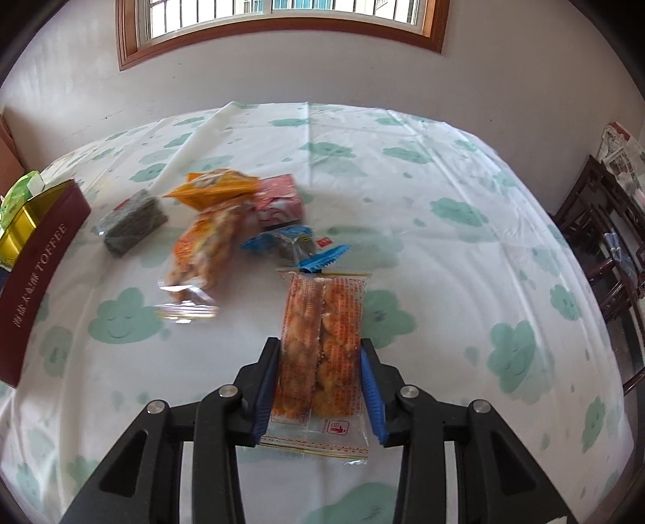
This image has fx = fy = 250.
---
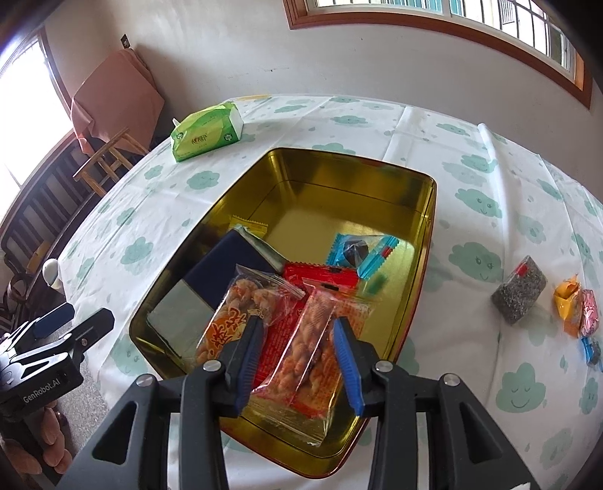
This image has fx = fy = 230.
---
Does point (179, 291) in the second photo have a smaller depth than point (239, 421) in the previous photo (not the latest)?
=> No
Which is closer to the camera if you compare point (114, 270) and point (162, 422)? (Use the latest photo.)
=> Point (162, 422)
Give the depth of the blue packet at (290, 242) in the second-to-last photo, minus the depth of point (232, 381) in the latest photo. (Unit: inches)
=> 3.4 inches
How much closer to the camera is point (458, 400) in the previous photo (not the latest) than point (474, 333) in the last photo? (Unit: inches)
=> 1.0 inches
